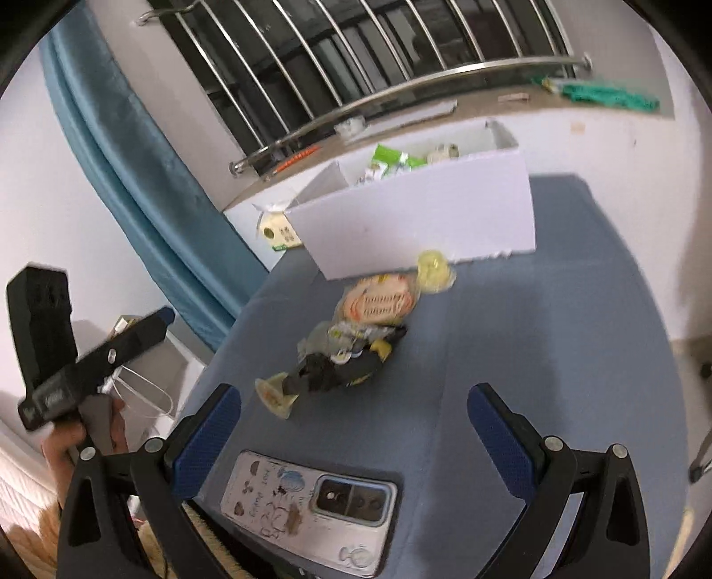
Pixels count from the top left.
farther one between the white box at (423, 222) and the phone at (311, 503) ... The white box.
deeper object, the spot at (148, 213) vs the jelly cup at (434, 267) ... The spot at (148, 213).
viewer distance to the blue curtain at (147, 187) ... 50 cm.
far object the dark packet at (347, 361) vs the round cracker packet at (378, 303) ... The round cracker packet.
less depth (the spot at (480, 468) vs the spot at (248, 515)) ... The spot at (480, 468).
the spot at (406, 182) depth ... 24 cm.
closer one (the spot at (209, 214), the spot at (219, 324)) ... The spot at (209, 214).
